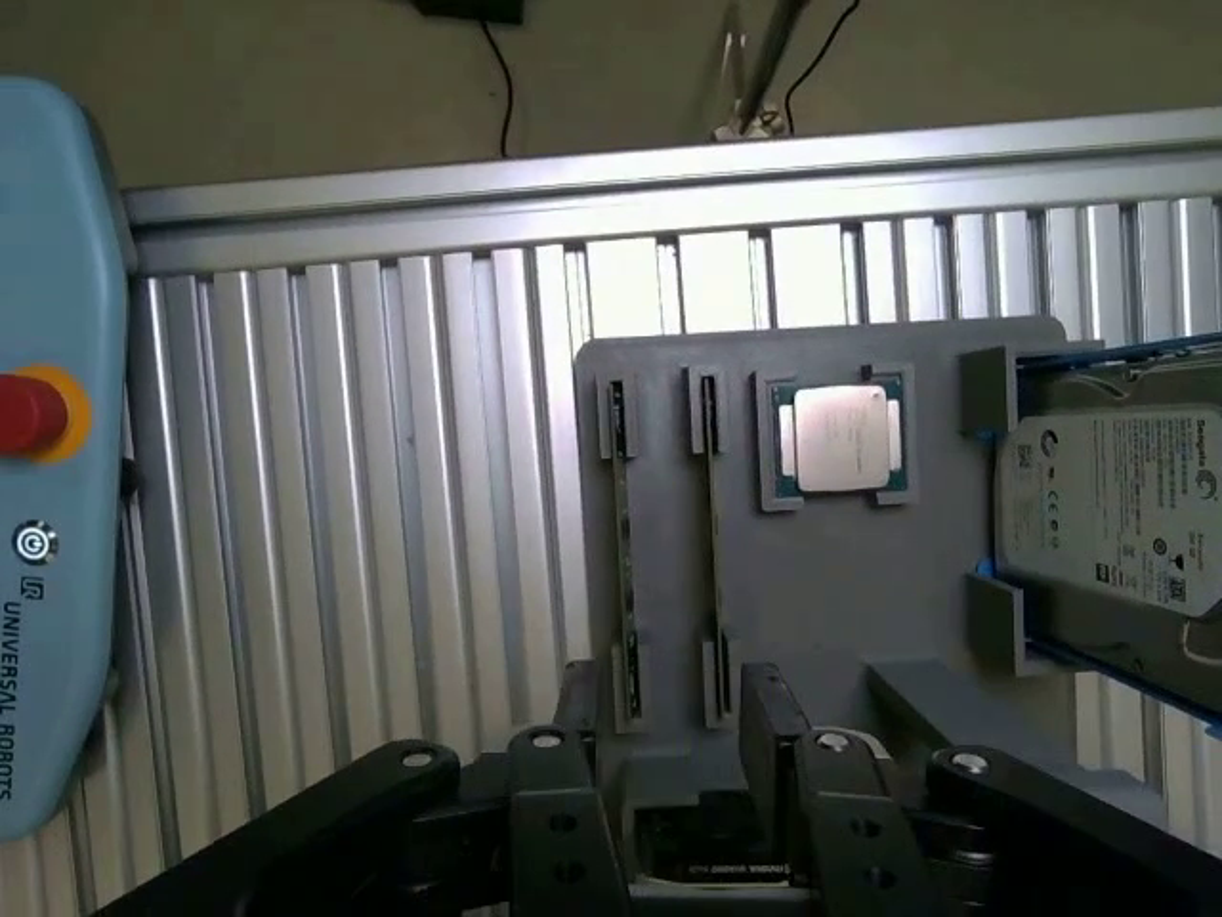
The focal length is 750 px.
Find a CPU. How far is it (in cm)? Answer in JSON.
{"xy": [835, 438], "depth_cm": 30.5}
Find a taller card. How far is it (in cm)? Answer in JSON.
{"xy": [623, 554], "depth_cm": 31.2}
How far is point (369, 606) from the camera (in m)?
0.331
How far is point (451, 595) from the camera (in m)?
0.330
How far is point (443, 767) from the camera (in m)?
0.099
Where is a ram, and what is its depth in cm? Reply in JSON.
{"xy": [716, 556], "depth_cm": 30.8}
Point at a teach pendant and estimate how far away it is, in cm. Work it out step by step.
Pixel: (37, 478)
Edges: (66, 96), (66, 788)
Apparent size = 788 - 96 = 692 px
True size ≈ 27.1 cm
Depth = focal length · true size / apparent size = 750 · 27.1 / 692 = 29.4 cm
